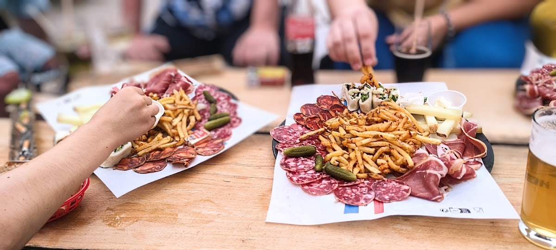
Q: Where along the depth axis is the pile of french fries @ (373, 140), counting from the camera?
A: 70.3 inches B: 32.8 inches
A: B
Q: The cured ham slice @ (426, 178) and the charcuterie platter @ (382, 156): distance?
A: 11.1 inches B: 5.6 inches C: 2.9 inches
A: C
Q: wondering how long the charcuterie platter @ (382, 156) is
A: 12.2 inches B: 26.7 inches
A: A
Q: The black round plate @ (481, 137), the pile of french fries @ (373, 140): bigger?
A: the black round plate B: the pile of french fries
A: A
